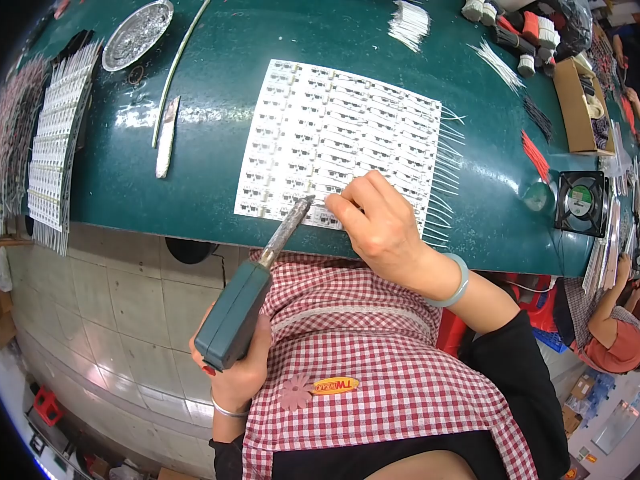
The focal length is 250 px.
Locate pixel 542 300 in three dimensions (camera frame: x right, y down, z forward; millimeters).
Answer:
(1486, 418, 1116)

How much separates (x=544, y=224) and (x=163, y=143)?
2.079 ft

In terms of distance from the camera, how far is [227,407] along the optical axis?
0.226 meters

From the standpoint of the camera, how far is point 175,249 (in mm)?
747

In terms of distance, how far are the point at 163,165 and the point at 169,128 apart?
0.158 feet

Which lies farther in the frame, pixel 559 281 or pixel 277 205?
pixel 559 281

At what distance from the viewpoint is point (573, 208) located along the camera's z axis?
0.276 metres

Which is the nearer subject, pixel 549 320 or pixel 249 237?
pixel 249 237

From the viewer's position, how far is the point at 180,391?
3.595ft

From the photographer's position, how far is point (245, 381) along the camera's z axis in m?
0.200

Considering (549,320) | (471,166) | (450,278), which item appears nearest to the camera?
(450,278)

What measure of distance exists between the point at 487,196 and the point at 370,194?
22.2cm

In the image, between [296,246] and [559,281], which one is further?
[559,281]

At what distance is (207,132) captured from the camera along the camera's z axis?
0.828ft

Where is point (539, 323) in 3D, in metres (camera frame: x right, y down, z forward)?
(1.054, 0.414, 0.792)

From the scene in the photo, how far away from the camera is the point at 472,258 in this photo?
0.314 meters

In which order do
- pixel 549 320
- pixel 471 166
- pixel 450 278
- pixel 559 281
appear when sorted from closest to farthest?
pixel 450 278 < pixel 471 166 < pixel 559 281 < pixel 549 320

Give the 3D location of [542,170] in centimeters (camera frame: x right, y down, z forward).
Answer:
(40.3, -13.1, 29.9)

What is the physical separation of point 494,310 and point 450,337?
0.426 metres

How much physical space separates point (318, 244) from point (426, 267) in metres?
0.125

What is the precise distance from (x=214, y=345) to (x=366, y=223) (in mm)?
161

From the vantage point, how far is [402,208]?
0.717 ft

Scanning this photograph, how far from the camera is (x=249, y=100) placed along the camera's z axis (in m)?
0.251
